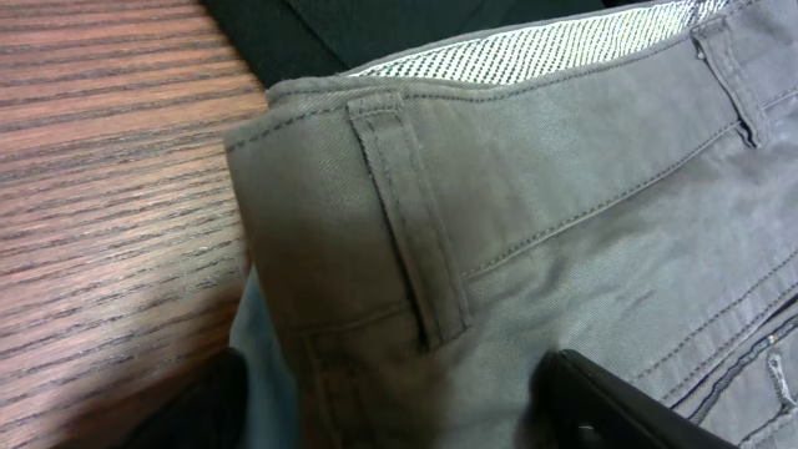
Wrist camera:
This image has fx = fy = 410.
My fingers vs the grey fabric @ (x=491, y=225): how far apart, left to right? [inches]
right: 0.8 inches
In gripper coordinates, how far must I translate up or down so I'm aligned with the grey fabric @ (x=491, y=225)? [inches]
up: 1.3 inches
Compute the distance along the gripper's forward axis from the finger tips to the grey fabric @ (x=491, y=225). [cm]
0.8 centimeters
